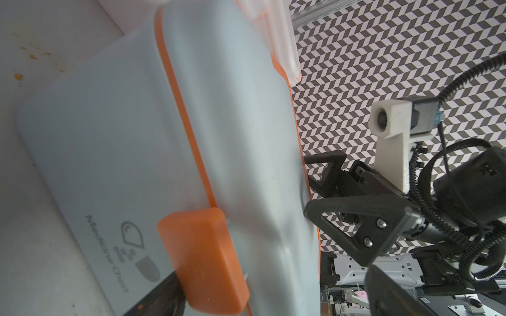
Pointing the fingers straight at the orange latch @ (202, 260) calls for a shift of 2.6 cm left and 2.5 cm up.
